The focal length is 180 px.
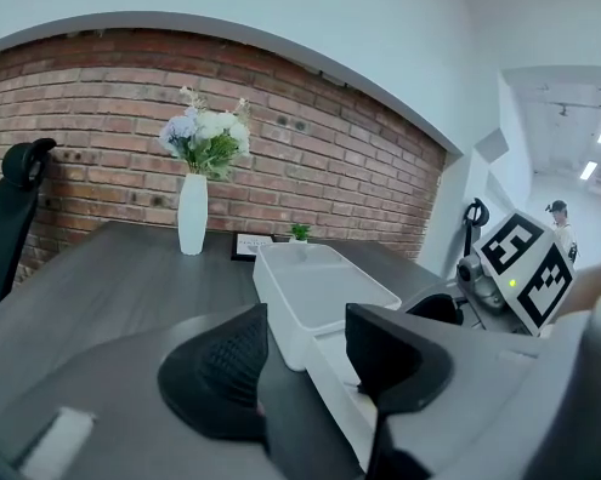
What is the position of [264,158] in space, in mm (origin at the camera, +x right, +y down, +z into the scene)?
(-131, -290, 604)

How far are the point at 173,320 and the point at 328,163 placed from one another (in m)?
0.708

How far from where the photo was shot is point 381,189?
0.855 meters

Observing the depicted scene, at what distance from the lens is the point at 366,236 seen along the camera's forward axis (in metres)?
0.926

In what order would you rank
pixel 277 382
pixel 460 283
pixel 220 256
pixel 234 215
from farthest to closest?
1. pixel 234 215
2. pixel 220 256
3. pixel 277 382
4. pixel 460 283

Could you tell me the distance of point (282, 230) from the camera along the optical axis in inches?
29.04

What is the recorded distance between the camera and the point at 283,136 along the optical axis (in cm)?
59.7

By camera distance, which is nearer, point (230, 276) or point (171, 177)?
point (230, 276)

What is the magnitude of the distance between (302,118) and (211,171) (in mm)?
418

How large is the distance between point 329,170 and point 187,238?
1.889ft

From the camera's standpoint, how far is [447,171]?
3.207ft

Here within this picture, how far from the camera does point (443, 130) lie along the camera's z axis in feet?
2.318

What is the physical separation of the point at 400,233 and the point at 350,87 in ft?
2.755

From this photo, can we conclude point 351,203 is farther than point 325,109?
Yes

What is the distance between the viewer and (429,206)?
3.504 ft

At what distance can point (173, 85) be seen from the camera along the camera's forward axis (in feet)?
1.307

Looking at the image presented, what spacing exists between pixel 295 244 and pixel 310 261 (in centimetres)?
7.8

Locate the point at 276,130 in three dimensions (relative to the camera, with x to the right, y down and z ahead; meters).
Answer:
(-0.089, -0.389, 0.580)

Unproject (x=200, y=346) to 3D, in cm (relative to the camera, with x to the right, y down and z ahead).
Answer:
(-3.5, 3.8, 5.7)

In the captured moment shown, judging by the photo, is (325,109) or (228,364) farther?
(325,109)

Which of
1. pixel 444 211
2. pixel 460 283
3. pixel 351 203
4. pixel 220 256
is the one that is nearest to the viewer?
pixel 460 283

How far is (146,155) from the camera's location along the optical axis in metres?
0.457

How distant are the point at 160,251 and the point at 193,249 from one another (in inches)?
3.56
